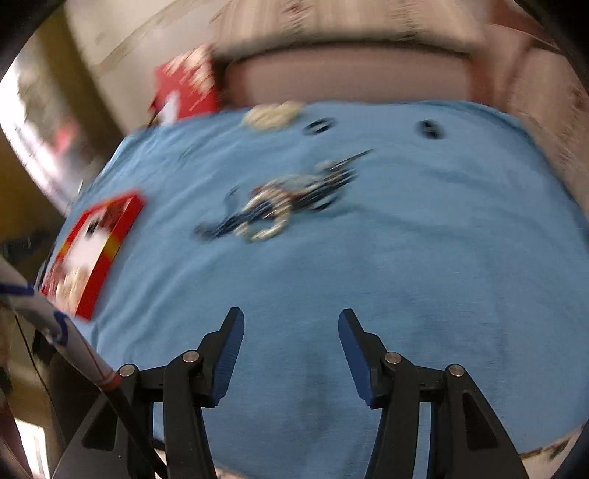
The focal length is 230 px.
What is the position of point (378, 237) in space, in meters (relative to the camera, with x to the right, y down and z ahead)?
(0.092, -0.017, 0.223)

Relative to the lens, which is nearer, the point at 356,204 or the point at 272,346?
the point at 272,346

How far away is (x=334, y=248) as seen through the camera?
22.8 cm

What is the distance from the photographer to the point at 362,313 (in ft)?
0.60

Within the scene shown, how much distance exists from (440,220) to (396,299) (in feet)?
0.38

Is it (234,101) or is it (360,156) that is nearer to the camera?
(360,156)

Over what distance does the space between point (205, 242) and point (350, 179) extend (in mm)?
205

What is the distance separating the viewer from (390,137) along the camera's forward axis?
324mm

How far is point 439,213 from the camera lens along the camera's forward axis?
0.22 meters

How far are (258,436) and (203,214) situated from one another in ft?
0.92

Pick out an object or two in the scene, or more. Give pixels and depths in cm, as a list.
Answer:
- tray (99,240): 33.7 cm

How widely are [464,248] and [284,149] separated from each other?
307 mm

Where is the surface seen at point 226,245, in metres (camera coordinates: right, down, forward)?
(-0.076, -0.009, 0.261)

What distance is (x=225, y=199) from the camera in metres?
0.31

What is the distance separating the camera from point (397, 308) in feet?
0.58

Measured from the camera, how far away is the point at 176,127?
0.57 metres

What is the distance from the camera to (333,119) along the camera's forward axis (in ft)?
1.31

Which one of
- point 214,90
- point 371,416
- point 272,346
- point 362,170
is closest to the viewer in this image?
point 371,416
